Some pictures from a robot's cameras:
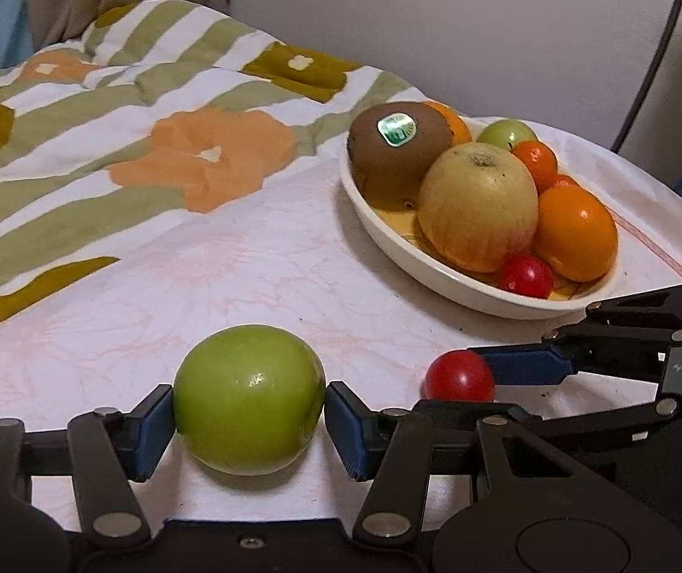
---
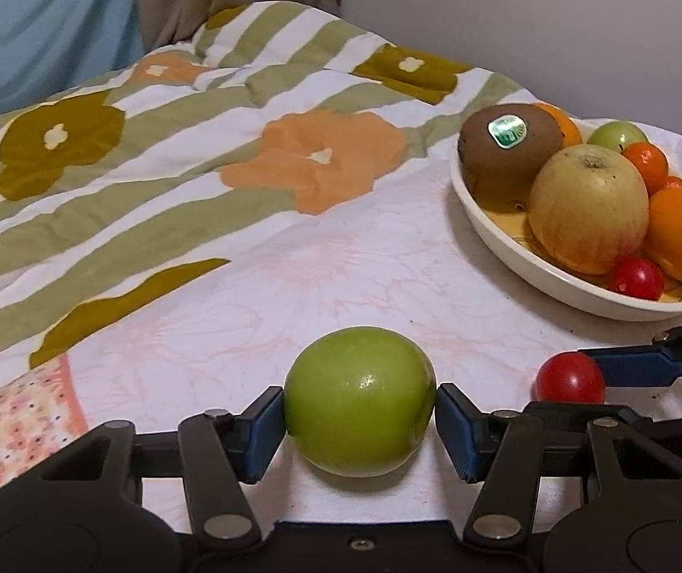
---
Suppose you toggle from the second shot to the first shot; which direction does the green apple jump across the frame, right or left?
left

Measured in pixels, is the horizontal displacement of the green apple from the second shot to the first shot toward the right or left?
left

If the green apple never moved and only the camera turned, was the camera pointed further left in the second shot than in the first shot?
yes

